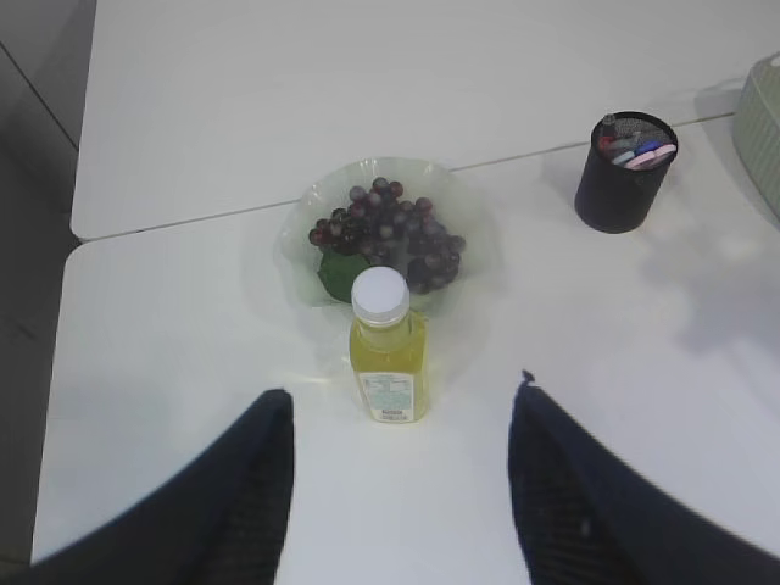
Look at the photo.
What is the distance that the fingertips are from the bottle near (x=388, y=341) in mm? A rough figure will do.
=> 321 millimetres.
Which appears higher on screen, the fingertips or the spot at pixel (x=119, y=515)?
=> The fingertips.
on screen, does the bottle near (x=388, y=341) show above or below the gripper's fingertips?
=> Above.
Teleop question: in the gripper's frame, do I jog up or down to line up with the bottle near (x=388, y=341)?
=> Down.
